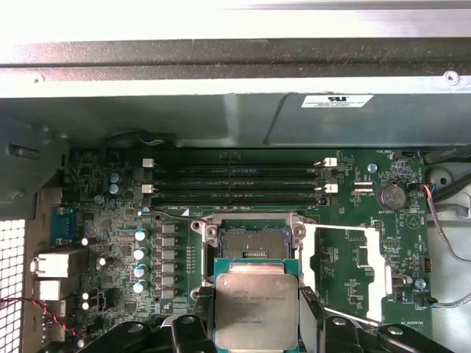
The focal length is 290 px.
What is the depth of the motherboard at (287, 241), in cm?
23.6
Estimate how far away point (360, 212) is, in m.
0.240
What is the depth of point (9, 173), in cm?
16.3
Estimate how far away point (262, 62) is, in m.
0.096
